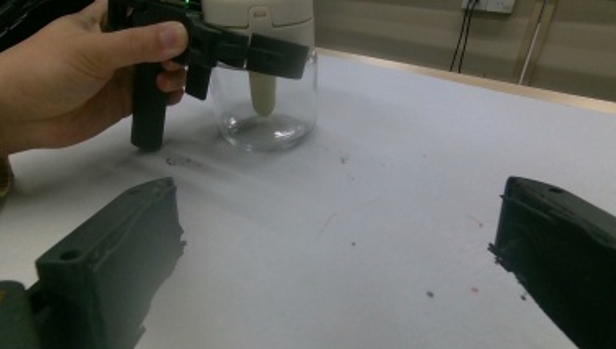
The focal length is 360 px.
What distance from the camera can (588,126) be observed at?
319 millimetres

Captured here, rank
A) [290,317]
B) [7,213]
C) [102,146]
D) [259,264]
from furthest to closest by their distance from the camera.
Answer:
[102,146], [7,213], [259,264], [290,317]

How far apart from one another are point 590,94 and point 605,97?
42mm

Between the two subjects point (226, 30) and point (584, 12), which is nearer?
point (226, 30)

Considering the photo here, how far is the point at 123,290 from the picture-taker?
0.219 feet

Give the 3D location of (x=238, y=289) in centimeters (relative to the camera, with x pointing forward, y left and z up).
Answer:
(17.2, 3.4, -5.5)

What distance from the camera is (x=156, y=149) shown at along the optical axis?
0.929 ft

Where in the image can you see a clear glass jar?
(264, 112)

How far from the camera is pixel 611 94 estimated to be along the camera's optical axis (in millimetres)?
1200

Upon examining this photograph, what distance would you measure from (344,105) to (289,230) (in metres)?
0.186

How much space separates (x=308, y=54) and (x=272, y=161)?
8.2 centimetres

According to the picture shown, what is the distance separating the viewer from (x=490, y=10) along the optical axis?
1278 millimetres

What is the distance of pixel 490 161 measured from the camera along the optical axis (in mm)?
268

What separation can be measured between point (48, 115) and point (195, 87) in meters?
0.090

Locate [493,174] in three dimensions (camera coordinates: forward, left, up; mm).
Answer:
(254, -133, 0)

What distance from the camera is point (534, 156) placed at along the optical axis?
27.4 centimetres

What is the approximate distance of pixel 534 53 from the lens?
1.281m
